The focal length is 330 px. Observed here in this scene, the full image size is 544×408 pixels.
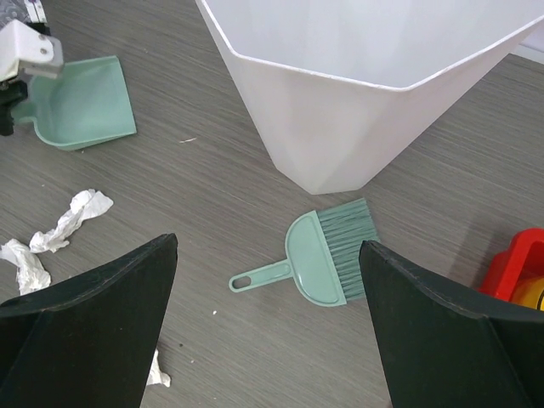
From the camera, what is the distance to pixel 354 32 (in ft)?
1.223

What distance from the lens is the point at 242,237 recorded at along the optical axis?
0.434m

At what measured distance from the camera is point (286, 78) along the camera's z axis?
171 millimetres

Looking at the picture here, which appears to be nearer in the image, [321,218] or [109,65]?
[321,218]

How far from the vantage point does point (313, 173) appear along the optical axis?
0.336 meters

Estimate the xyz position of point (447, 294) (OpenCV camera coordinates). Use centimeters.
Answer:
(4.5, 2.3, 8.5)

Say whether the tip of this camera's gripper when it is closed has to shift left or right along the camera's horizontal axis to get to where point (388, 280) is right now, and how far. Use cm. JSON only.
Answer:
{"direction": "right", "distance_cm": 4.2}

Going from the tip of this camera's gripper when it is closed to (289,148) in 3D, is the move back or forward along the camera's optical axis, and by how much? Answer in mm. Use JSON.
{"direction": "forward", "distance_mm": 133}

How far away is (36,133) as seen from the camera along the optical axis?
47.3 cm

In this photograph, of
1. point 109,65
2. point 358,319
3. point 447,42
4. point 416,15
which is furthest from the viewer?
point 109,65

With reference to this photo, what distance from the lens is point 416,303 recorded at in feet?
0.302

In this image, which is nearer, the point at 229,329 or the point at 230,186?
the point at 229,329

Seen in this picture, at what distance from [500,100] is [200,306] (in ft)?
1.599

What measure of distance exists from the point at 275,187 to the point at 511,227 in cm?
30.0

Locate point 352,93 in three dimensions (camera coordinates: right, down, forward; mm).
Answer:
(40, -55, 167)

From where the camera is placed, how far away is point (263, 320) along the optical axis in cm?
40.6

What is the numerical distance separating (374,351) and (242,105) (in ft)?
1.207

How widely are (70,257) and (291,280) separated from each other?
300 millimetres

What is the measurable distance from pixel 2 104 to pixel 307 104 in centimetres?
40.1

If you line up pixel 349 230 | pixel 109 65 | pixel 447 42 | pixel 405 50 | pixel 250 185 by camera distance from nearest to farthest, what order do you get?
pixel 447 42, pixel 405 50, pixel 349 230, pixel 250 185, pixel 109 65

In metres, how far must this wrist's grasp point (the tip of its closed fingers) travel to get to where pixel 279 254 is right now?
0.280

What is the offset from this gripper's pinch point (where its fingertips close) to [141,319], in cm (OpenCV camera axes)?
(-4.2, 2.1, -3.8)

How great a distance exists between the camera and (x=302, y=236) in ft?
1.390

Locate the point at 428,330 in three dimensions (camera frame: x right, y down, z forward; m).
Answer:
(0.040, 0.032, 0.084)

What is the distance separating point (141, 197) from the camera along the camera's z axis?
1.509ft

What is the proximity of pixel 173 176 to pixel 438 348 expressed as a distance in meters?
0.430
